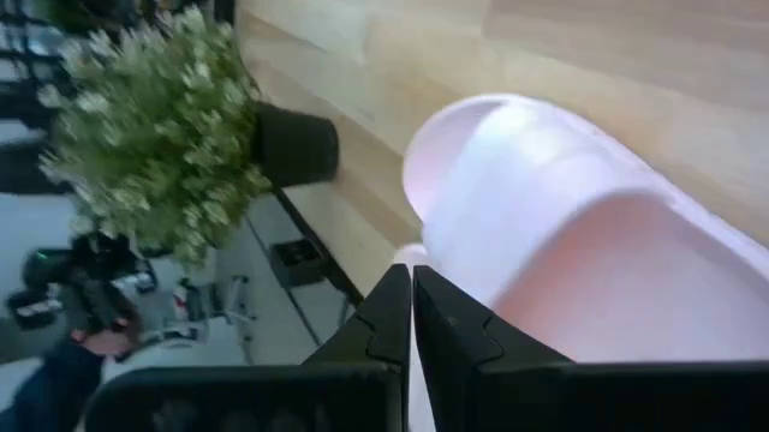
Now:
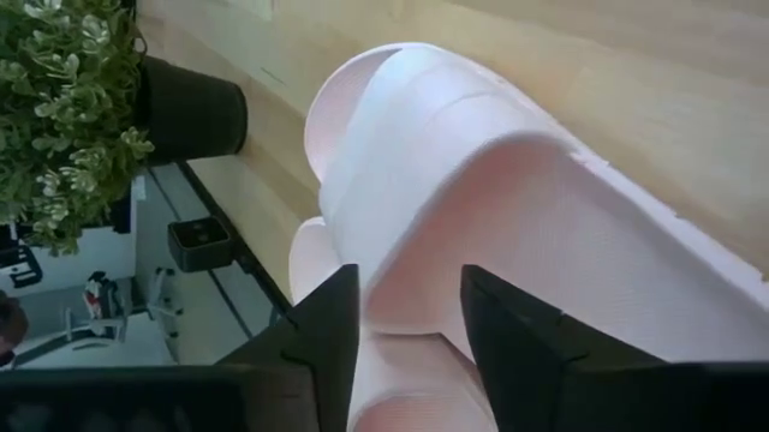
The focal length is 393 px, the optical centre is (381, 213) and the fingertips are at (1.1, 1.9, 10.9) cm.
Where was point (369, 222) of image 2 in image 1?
[478, 259]
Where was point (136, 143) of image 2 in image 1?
[257, 180]
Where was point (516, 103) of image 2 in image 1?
[614, 157]
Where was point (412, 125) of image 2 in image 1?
[518, 178]
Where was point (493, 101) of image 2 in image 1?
[594, 158]
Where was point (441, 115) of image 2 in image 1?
[546, 170]
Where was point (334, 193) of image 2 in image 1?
[439, 233]
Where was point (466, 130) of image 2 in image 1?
[571, 184]
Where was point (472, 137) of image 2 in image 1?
[578, 190]
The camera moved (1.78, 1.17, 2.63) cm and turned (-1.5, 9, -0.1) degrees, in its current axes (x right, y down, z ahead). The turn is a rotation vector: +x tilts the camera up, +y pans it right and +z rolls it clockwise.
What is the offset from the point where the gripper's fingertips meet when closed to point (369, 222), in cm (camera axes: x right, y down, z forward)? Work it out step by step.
Match in image 1: (478, 259)
Lens distortion: small
Corrected for the turn = (478, 259) rotated by (1.5, -9, 0.1) degrees = (414, 248)
Disparity in x = 414 - 369 = 45 px
Pixels from centre = 414 - 381 = 33 px
Depth = (focal length · move right - pixels from centre · move ahead) / disparity = (393 · 1.78 - 33 · 2.63) / 45 = (699.54 - 86.79) / 45 = 612.75 / 45 = 13.6 cm
Right of the camera = (x - centre x) · depth / focal length = (369 - 381) · 13.6 / 393 = -0.4 cm
Down from the camera = (y - centre y) · depth / focal length = (222 - 213) · 13.6 / 393 = 0.3 cm
From the fingertips = (right, down, depth) - fingertips = (-0.4, 0.3, 13.6) - (1.1, 1.9, 10.9) = (-1.5, -1.6, 2.7) cm
Between the fingers? no
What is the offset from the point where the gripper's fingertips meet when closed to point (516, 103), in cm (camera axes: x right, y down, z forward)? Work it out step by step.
Match in image 1: (614, 157)
Lens distortion: small
Corrected for the turn = (614, 157) rotated by (1.5, -9, 0.1) degrees = (538, 151)
Disparity in y = 151 - 103 = 48 px
Pixels from centre = 151 - 213 = -62 px
Depth = (focal length · move down - pixels from centre · move ahead) / disparity = (393 · 1.17 - (-62) · 2.63) / 48 = (459.81 - (-163.06)) / 48 = 622.87 / 48 = 13.0 cm
Right of the camera = (x - centre x) · depth / focal length = (516 - 381) · 13.0 / 393 = 4.5 cm
Down from the camera = (y - centre y) · depth / focal length = (103 - 213) · 13.0 / 393 = -3.6 cm
From the fingertips = (right, down, depth) - fingertips = (4.5, -3.6, 13.0) - (1.1, 1.9, 10.9) = (3.4, -5.5, 2.1) cm
Between the fingers? no
